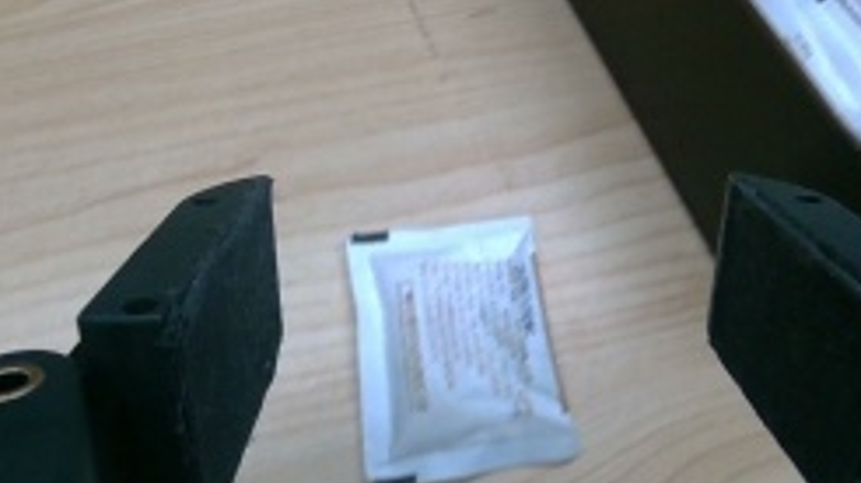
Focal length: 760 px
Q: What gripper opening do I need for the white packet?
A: 2 inches
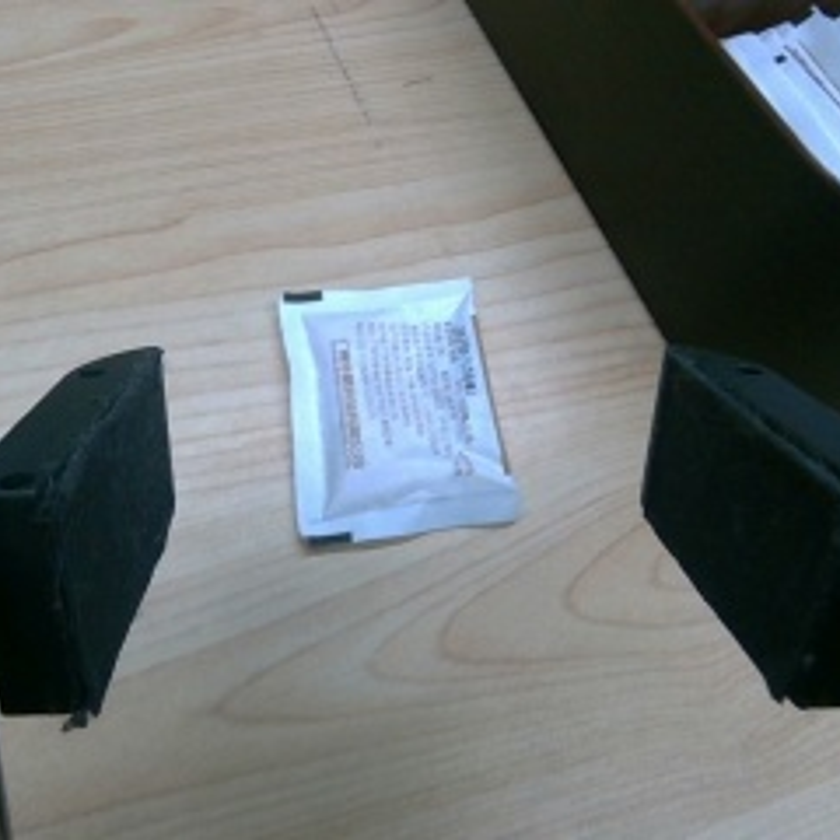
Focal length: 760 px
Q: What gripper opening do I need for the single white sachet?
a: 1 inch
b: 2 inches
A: b: 2 inches
